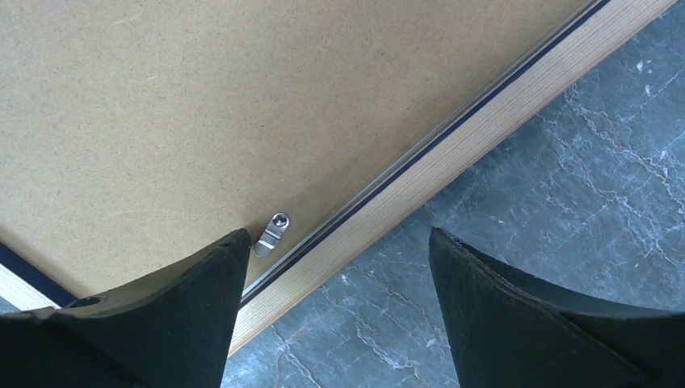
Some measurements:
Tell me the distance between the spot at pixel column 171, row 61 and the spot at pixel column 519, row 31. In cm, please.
12.9 centimeters
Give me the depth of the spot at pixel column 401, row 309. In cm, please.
17.7 centimeters
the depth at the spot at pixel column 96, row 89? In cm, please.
13.4 centimeters
